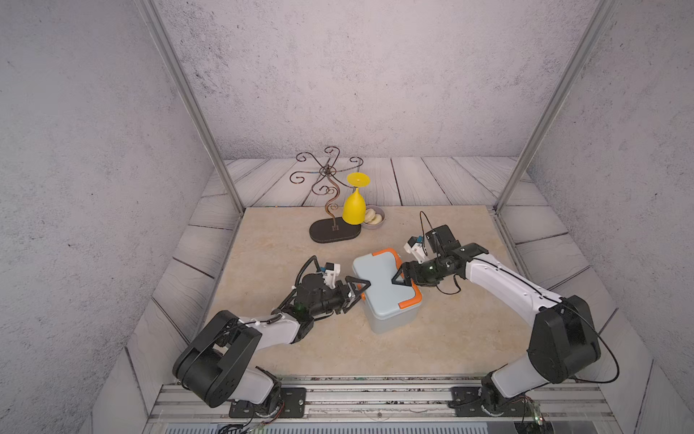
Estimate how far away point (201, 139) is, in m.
0.972
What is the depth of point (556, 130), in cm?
92.0
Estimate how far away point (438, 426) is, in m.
0.717
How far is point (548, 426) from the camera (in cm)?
71.0
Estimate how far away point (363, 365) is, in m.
0.815
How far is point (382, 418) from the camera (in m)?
0.727
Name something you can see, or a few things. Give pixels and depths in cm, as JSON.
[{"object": "yellow plastic goblet", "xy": [353, 211], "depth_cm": 92.9}, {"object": "small grey bowl", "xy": [378, 211], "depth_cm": 114.1}, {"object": "beige food pieces in bowl", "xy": [372, 217], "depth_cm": 111.5}, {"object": "dark metal scroll stand", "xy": [334, 230], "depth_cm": 113.4}]
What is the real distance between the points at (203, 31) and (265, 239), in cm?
70.4
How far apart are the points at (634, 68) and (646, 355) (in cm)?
68.3
